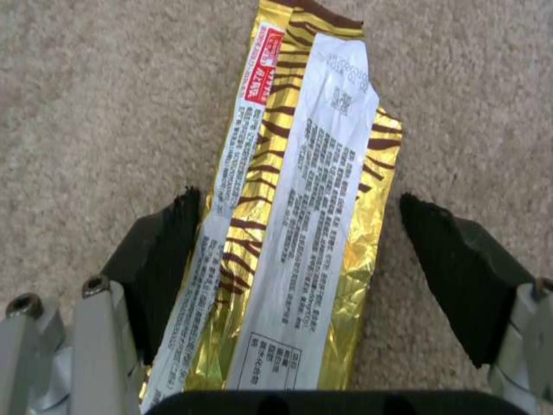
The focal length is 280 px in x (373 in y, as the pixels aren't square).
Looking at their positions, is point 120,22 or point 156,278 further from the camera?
point 120,22

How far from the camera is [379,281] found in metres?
0.124

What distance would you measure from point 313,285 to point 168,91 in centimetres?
9.2

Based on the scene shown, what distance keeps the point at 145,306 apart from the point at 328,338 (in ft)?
0.225

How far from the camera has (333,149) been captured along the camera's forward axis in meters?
0.119

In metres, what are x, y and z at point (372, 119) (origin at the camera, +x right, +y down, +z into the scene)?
(0.042, -0.030, 0.124)

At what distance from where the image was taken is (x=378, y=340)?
121 mm

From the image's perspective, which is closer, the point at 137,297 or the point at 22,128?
the point at 137,297

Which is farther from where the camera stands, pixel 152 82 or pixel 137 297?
pixel 152 82

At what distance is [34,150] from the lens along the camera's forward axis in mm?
125

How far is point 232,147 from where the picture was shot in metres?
0.120

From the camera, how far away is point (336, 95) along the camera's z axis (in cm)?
12.2

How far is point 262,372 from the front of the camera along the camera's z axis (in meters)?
0.107

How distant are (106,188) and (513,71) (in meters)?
0.191

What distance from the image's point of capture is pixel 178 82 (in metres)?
0.128

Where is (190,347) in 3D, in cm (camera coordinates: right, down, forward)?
(-3.4, 4.1, 10.9)

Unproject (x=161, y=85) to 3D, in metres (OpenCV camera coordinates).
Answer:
(-0.053, -0.042, 0.128)

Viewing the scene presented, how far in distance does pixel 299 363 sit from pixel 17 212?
0.429 ft

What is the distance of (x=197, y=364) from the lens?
0.350 ft

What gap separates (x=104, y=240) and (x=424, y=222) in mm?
134

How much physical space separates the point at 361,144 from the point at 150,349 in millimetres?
99
